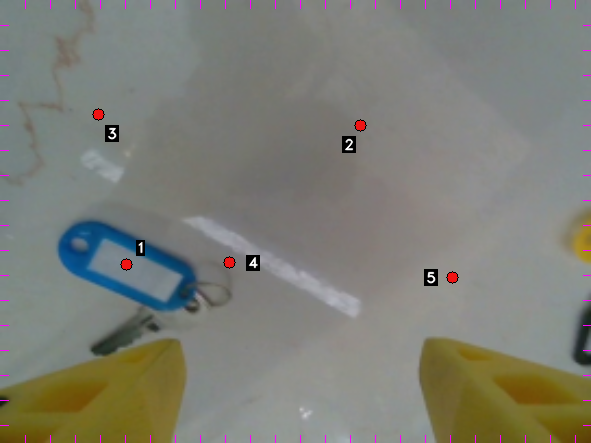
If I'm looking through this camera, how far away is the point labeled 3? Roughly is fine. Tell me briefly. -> 11 cm from the camera.
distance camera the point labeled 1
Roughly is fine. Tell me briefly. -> 13 cm or so.
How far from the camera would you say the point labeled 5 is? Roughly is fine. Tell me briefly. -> Roughly 15 cm from the viewpoint.
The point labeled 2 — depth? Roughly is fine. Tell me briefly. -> Approximately 12 cm.
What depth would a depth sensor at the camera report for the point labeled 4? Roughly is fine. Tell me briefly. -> Roughly 14 cm.
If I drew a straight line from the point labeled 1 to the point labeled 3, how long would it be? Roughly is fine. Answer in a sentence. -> I'd say 5 cm.
